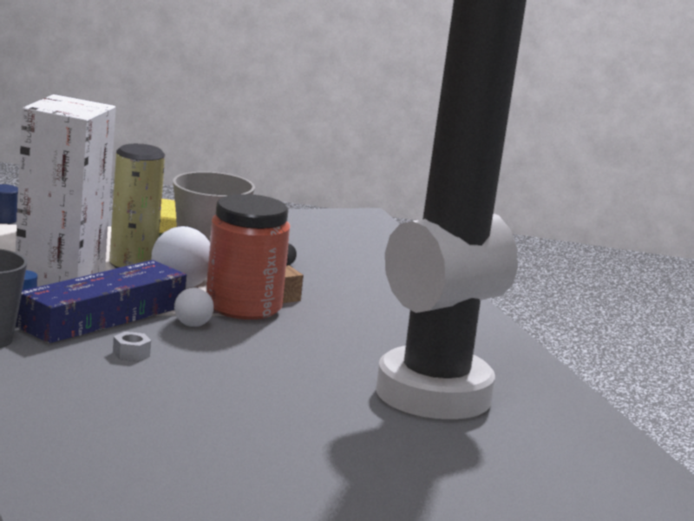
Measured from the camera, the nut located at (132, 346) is 6 feet away.
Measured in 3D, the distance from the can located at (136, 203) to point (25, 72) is 10 feet.
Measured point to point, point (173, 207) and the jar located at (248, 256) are 1 foot apart.
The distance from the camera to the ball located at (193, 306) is 6 feet.
